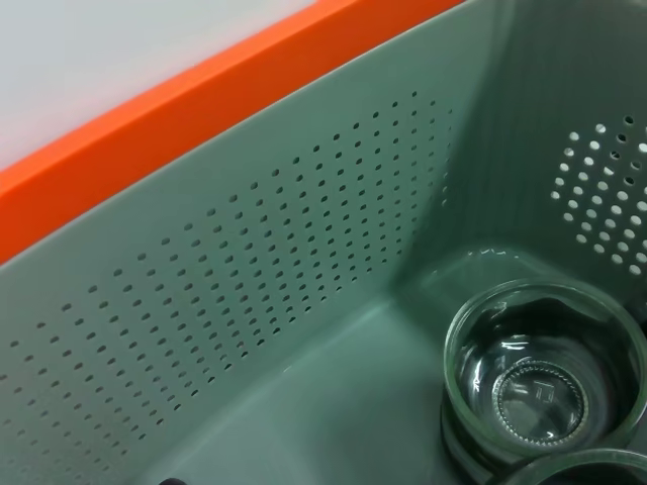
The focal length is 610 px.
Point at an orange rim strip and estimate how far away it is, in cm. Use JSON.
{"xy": [91, 164], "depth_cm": 18.6}
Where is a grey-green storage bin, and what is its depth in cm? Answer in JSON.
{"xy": [237, 322], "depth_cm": 28.3}
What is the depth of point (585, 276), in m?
0.337
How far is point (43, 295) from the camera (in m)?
0.204
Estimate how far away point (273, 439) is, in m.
0.313
